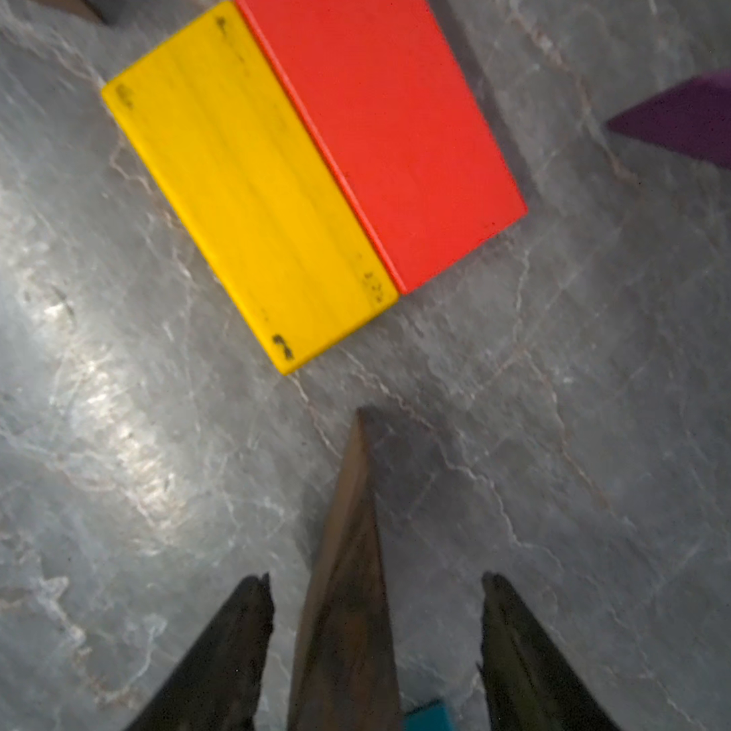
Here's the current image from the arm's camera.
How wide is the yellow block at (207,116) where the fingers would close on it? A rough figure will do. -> 3 cm
